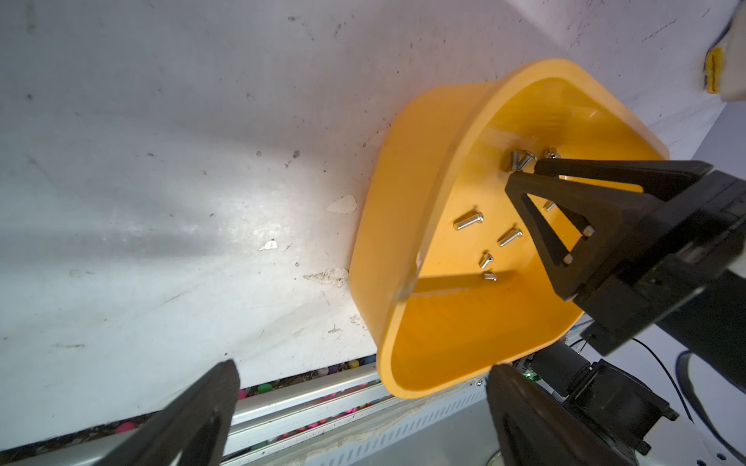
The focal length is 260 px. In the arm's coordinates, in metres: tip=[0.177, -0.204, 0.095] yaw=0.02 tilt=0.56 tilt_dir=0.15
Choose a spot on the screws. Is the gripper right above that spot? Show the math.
Screws: at (468, 220)
Spot straight below the gripper: (298, 276)
Error right in the picture ≈ 0.133 m
Error up in the picture ≈ 0.010 m
Picture right, in the arm's axes = (cos(yaw), sin(yaw)) = (cos(0.02), sin(0.02)) = (1.000, 0.020)
Picture up, in the arm's axes = (-sin(yaw), cos(yaw)) = (-0.020, 1.000)
Move = error right * picture right + error up * picture up = 0.133 * (1.000, 0.020) + 0.010 * (-0.020, 1.000) = (0.133, 0.013) m
Target = tip + move = (0.177, -0.204) + (0.133, 0.013) = (0.310, -0.191) m
Length of the move = sqrt(0.133^2 + 0.013^2) = 0.134 m
Lined up (within 0.02 m)? 0.134 >= 0.02, so no
